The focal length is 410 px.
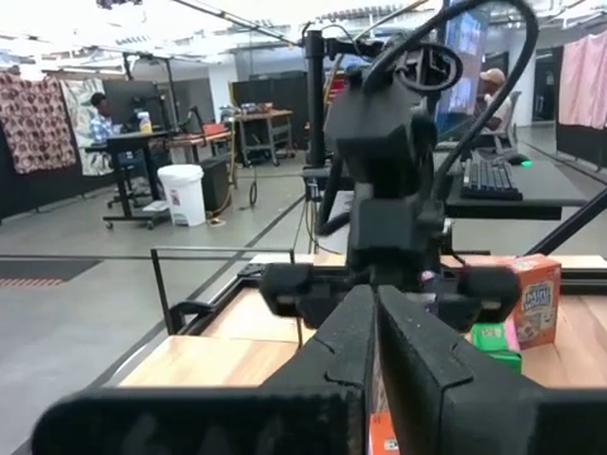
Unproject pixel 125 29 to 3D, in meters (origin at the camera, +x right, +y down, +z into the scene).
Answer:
(-2.133, -2.392, 5.123)

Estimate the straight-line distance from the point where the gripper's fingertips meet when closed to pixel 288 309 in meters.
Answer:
0.225

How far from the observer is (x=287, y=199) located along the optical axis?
4.885 m

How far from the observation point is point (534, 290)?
1.696ft

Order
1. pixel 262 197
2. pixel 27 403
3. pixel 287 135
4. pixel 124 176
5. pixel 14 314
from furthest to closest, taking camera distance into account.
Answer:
pixel 287 135, pixel 262 197, pixel 124 176, pixel 14 314, pixel 27 403

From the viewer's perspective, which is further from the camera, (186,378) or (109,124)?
(109,124)

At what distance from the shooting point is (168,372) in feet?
1.700

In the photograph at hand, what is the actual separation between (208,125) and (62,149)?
209.7cm

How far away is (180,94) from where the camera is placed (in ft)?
17.109

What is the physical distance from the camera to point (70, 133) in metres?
5.659

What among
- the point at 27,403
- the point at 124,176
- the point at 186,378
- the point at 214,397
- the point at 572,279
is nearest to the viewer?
the point at 214,397

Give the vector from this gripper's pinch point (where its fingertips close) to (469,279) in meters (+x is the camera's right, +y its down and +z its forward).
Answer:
(0.097, 0.016, 0.168)

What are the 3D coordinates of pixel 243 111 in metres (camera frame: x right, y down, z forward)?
(-0.752, -1.473, 5.302)

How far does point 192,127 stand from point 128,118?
961 millimetres

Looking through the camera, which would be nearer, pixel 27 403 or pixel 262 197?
pixel 27 403

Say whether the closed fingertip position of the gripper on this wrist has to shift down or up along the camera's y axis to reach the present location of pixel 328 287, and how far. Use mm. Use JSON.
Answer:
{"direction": "down", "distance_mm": 24}

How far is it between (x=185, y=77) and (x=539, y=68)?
4330 mm

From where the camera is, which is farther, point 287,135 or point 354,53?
point 287,135

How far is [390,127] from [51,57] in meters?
6.309

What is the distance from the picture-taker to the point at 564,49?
441.3cm

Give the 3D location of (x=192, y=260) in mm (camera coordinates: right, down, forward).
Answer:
(-877, 268, 3360)

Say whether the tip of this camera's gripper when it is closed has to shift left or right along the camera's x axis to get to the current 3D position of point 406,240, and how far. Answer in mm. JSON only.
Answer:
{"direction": "right", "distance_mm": 51}

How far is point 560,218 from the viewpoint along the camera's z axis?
0.996 meters

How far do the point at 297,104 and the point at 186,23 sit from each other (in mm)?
1618

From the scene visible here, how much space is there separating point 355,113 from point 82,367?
2299mm

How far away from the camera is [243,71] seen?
17.327 ft

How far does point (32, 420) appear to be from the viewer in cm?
180.2
